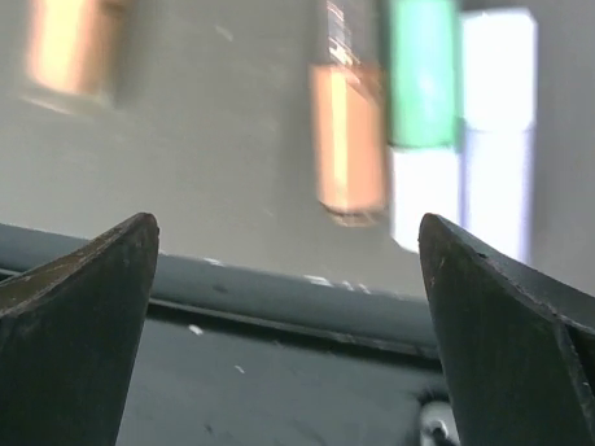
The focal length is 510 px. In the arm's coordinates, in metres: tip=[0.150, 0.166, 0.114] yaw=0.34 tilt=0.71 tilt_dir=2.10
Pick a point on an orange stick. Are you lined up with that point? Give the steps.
Orange stick: pixel (350, 138)
Spot straight below the gripper: (318, 169)
Error right in the image: about 0.014 m
Error up in the image: about 0.014 m
Image right, in the arm's axes = (cos(yaw), sin(yaw)) = (cos(0.34), sin(0.34)) = (0.943, 0.333)
Image up, in the arm's axes = (-sin(yaw), cos(yaw)) = (-0.333, 0.943)
Move = error right * image right + error up * image up = 0.014 * (0.943, 0.333) + 0.014 * (-0.333, 0.943) = (0.009, 0.018) m
New position = tip + move = (0.150, 0.166) + (0.009, 0.018) = (0.159, 0.184) m
Length of the move = sqrt(0.009^2 + 0.018^2) = 0.02012 m
Lined up (within 0.02 m)? 0.02012 >= 0.02, so no
